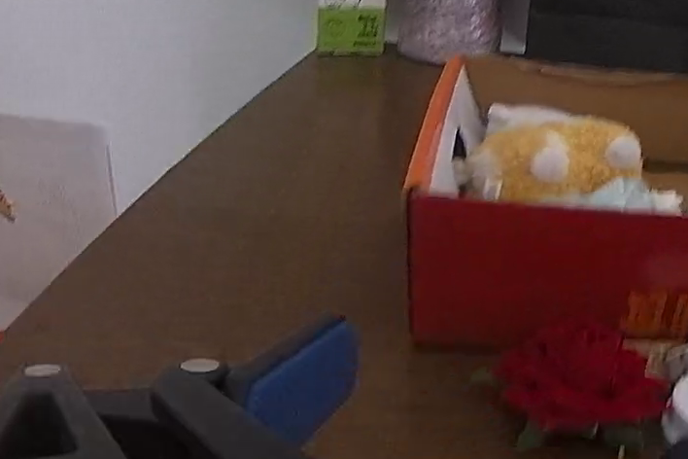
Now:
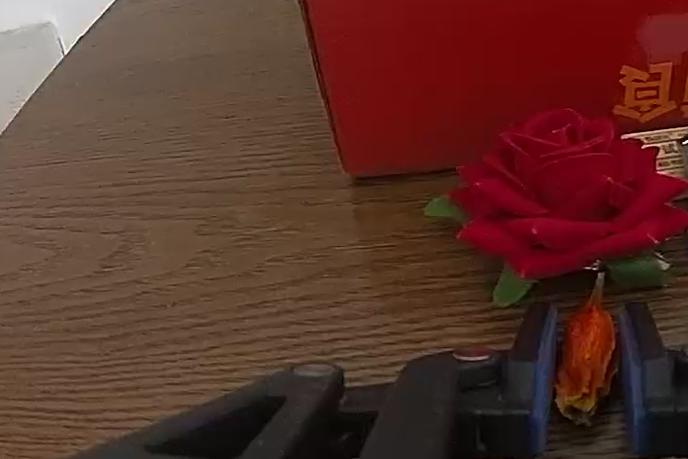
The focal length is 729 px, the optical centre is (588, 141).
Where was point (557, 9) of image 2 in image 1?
[589, 247]
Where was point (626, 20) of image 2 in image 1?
[637, 262]
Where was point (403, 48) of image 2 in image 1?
[474, 257]
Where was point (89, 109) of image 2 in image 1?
[183, 237]
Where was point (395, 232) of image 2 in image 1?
[444, 388]
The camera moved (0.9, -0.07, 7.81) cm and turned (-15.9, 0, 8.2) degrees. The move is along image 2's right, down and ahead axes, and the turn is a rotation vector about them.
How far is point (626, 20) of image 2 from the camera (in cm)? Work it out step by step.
Match in image 1: (637, 262)
Lens distortion: small
Corrected for the turn = (637, 262) rotated by (15.9, 0, -8.2) degrees = (639, 51)
Disparity in y = 51 − 20 = 31 px
Pixels from centre = 51 − 141 = -90 px
Depth = (focal length × move down − pixels from centre × move ahead) / disparity = (729 × (-0.07) − (-90) × 7.81) / 31 = (-51.03 − (-702.9)) / 31 = 651.87 / 31 = 21.0 cm
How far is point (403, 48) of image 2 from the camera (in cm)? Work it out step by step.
Match in image 1: (474, 257)
Lens distortion: small
Corrected for the turn = (474, 257) rotated by (15.9, 0, -8.2) degrees = (478, 69)
Disparity in x = 478 − 403 = 75 px
Pixels from centre = 478 − 588 = -110 px
Depth = (focal length × move right − pixels from centre × move ahead) / disparity = (729 × 0.9 − (-110) × 7.81) / 75 = (656.1 − (-859.1)) / 75 = 1515.2 / 75 = 20.2 cm
